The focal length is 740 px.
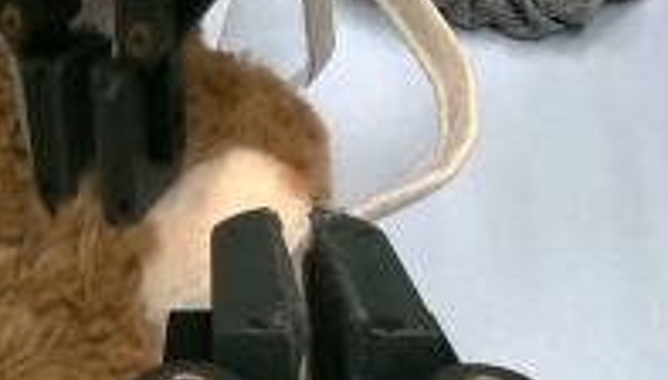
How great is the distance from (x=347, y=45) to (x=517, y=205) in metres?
0.129

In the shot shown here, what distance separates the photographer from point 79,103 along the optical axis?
0.146 meters

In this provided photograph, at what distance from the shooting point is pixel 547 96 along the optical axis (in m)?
0.367

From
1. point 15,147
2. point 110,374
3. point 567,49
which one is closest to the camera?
point 110,374

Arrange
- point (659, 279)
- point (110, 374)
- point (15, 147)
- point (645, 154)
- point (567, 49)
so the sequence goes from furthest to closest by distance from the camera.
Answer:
point (567, 49) > point (645, 154) > point (659, 279) > point (15, 147) > point (110, 374)

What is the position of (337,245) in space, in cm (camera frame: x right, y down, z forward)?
(0.0, 0.8, 10.0)

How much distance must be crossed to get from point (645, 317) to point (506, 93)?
125 mm

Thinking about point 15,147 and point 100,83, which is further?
point 15,147

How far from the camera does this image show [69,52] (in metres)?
0.142

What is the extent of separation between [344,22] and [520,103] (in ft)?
0.350

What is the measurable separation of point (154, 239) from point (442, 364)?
0.091 m

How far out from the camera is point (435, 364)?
0.254 feet

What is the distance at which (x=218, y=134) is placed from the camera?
0.170 m

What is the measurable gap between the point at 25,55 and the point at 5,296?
0.162 feet

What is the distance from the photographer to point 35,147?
147 mm

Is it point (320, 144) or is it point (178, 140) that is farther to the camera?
point (320, 144)

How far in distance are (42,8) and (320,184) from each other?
0.238 ft

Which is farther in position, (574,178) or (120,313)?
(574,178)

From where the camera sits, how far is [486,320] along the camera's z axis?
0.989 feet

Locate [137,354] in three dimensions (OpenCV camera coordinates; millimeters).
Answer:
(-38, 32, 138)

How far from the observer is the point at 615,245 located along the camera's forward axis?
317 mm

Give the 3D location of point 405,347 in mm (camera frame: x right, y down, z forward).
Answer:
(7, 16, 77)

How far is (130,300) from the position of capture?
14.6 centimetres
